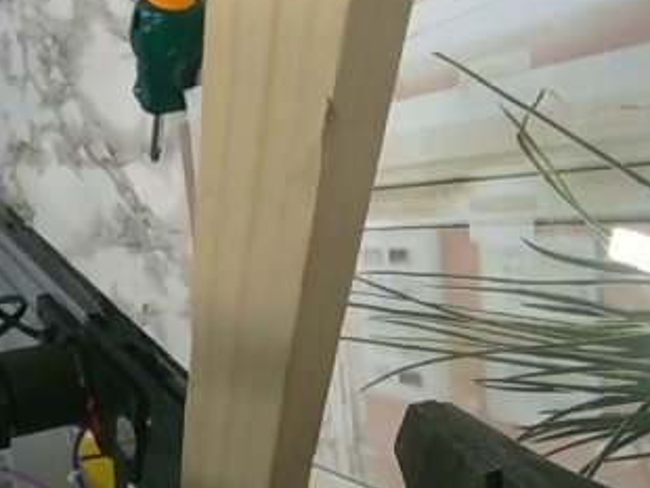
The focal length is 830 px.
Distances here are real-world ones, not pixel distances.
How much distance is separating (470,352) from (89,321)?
37.9 centimetres

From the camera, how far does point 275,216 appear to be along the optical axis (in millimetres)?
94

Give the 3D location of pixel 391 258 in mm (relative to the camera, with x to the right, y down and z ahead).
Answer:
(22, 5, 290)

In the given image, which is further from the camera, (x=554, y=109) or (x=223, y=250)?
(x=554, y=109)

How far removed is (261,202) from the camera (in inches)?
3.70

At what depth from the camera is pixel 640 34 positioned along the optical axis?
209 millimetres

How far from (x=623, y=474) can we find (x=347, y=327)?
0.389 feet

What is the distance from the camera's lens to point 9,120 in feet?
2.201

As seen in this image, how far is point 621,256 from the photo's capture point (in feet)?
0.717

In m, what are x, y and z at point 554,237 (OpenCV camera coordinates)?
(0.061, -0.001, 0.235)

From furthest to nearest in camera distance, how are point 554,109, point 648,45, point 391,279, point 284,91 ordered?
point 391,279, point 554,109, point 648,45, point 284,91

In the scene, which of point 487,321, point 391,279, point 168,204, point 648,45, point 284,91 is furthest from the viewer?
point 168,204

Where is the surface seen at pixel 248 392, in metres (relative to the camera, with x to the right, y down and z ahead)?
(-0.010, 0.020, 0.109)

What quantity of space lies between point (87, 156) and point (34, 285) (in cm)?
19.1

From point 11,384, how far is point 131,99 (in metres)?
0.215

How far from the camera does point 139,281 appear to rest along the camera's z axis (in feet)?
1.604

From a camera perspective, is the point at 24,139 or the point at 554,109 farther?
the point at 24,139

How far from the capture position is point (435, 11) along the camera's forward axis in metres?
0.263

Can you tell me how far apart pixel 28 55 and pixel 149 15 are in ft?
0.961

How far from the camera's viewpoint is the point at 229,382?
111 millimetres

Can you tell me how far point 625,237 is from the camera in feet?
0.712

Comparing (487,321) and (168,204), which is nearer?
(487,321)
